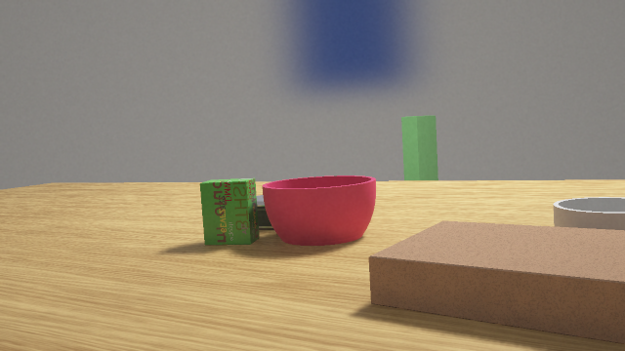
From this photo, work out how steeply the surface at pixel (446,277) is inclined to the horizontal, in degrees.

90

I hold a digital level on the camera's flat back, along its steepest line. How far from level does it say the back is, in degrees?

85

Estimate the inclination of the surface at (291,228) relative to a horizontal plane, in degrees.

68

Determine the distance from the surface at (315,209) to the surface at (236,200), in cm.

9

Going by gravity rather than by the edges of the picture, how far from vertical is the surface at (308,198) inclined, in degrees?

2

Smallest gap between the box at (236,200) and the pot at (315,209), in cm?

1

